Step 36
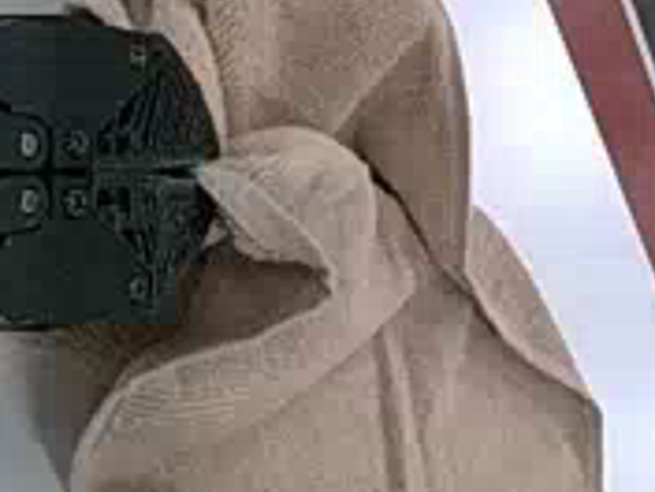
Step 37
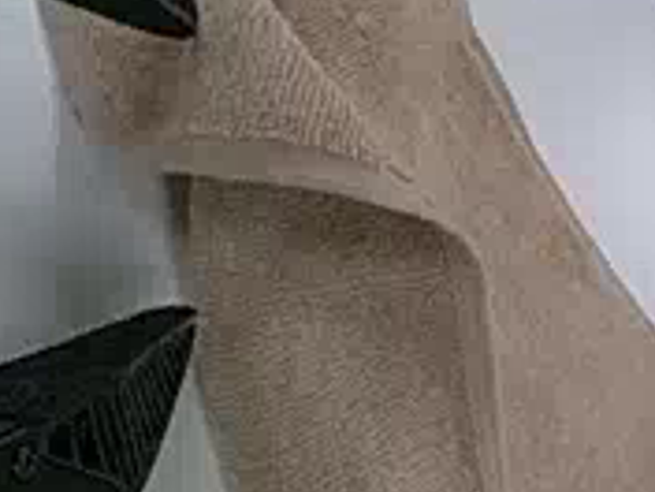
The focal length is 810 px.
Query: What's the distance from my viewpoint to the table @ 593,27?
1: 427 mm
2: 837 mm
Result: 1
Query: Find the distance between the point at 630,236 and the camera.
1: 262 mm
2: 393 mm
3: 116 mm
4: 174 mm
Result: 2
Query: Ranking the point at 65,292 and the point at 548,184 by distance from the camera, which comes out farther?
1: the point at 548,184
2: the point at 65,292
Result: 1
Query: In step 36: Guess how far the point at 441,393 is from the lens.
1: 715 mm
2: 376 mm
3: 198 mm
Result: 2
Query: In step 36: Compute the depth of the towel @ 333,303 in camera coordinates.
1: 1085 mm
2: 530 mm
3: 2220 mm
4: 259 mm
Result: 4
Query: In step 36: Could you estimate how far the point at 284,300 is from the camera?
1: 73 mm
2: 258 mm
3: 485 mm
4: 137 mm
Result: 2
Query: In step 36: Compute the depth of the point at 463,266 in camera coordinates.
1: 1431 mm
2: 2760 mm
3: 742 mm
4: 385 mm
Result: 4
